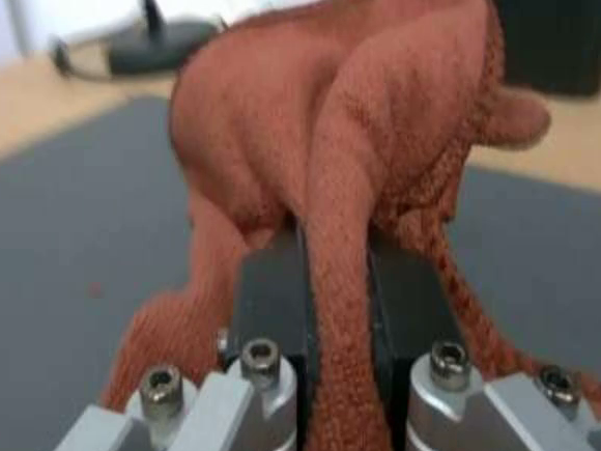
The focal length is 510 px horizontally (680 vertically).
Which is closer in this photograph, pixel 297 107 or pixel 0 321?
pixel 297 107

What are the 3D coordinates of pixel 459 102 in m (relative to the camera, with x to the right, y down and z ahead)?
(0.045, -0.026, 0.145)

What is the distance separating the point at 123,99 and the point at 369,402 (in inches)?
19.76

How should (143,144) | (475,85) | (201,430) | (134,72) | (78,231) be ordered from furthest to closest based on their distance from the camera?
(134,72), (143,144), (78,231), (475,85), (201,430)

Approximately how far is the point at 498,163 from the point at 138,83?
0.397m

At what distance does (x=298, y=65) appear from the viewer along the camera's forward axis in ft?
0.484

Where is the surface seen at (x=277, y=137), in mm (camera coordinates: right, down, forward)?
(-6, -18, 134)

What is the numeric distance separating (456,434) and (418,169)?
2.74 inches

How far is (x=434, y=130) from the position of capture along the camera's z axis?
0.140 meters

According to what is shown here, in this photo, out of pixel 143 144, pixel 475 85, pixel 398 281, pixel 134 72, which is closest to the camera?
pixel 398 281

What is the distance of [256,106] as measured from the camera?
0.140m

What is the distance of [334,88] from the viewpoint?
133mm

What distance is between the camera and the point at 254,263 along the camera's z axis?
0.369ft

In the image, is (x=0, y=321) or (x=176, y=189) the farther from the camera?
(x=176, y=189)

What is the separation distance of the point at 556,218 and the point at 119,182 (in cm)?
29.7

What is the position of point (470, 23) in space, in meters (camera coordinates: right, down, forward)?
(0.052, -0.047, 0.156)

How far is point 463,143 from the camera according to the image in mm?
153

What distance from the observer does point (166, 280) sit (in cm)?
27.6

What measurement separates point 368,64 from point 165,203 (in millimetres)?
239

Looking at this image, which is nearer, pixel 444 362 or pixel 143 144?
pixel 444 362

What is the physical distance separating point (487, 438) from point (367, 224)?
0.165 feet

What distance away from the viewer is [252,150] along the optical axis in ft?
0.451

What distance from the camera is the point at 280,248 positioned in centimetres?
11.6
